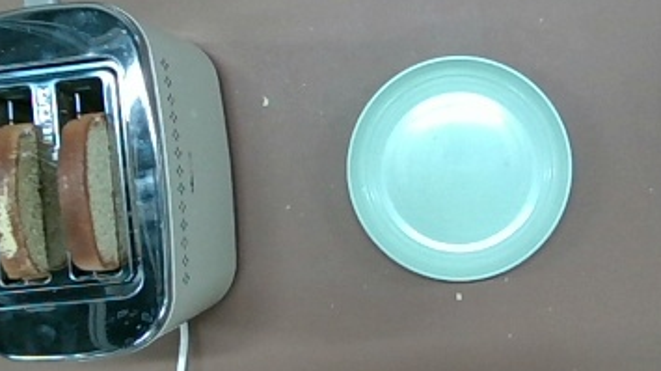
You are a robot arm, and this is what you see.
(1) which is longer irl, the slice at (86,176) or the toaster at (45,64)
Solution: the toaster
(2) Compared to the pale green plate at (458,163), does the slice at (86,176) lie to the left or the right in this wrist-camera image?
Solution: left
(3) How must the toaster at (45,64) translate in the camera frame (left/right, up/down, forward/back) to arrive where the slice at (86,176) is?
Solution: 44mm right, 77mm down, 36mm back
